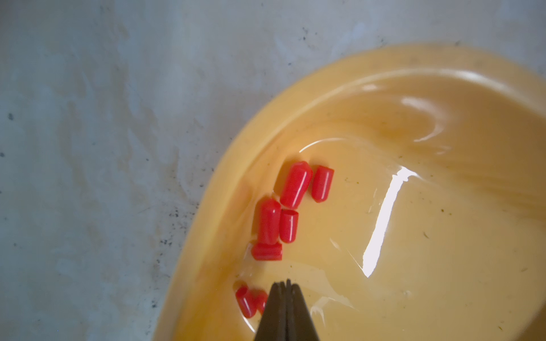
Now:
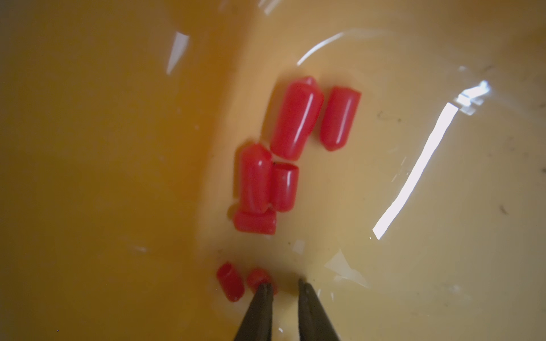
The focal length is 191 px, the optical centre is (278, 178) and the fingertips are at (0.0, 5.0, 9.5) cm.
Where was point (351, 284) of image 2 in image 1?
[337, 304]
